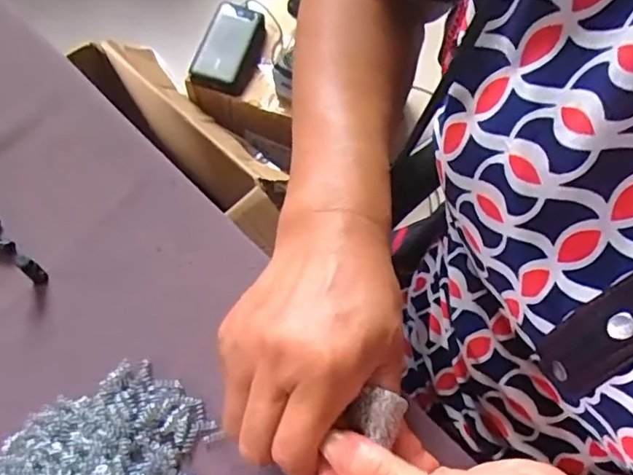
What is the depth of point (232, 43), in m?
0.847
